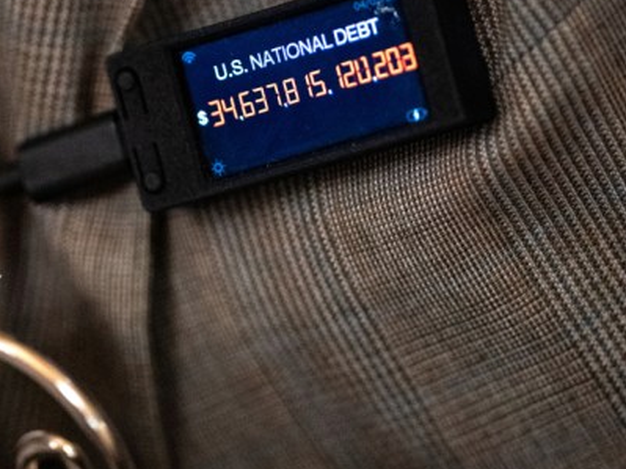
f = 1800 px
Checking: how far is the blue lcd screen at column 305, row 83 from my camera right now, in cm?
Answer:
Approximately 34.7 cm
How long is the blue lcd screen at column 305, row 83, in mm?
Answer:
Approximately 45 mm
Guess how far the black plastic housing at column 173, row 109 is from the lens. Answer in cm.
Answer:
Approximately 35.9 cm
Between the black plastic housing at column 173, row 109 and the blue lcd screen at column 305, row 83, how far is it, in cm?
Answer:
Approximately 2.9 cm
